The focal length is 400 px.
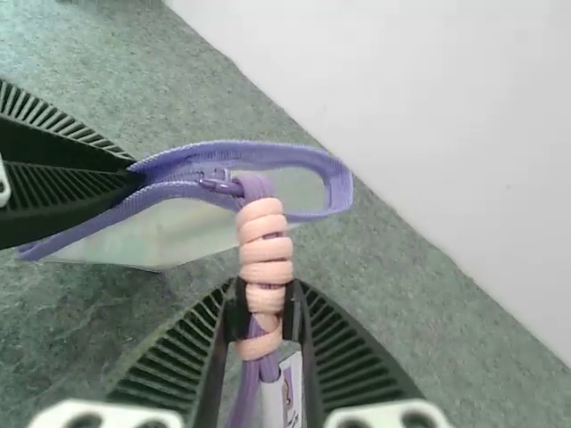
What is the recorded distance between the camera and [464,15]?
0.412 meters

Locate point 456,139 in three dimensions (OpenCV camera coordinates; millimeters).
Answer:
(192, -89, 478)

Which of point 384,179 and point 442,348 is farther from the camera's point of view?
point 384,179

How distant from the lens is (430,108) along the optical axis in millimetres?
476

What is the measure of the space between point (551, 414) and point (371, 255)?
0.287m

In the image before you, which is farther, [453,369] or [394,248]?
[394,248]

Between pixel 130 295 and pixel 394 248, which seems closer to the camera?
pixel 130 295

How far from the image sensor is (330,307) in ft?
0.362

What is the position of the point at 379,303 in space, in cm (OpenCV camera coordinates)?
(9.8, 10.2, 45.9)

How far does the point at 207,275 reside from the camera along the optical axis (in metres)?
0.382

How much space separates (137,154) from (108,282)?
0.480 ft

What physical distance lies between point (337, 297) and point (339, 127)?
0.238 meters

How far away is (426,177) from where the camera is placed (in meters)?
0.522

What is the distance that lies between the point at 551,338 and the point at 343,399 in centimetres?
58.1

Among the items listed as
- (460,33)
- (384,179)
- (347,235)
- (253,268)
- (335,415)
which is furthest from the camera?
(384,179)

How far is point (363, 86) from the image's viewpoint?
0.504 metres

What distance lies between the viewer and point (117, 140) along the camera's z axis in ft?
1.384

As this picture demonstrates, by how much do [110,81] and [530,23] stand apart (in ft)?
1.461

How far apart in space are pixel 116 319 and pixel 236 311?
10.13 inches

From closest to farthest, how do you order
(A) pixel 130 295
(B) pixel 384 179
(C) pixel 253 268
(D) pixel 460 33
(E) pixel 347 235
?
(C) pixel 253 268
(A) pixel 130 295
(D) pixel 460 33
(E) pixel 347 235
(B) pixel 384 179

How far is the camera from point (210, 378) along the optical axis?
0.090 metres

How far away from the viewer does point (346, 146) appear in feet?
1.835

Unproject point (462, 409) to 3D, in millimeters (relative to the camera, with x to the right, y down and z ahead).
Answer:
(179, 207, 429)
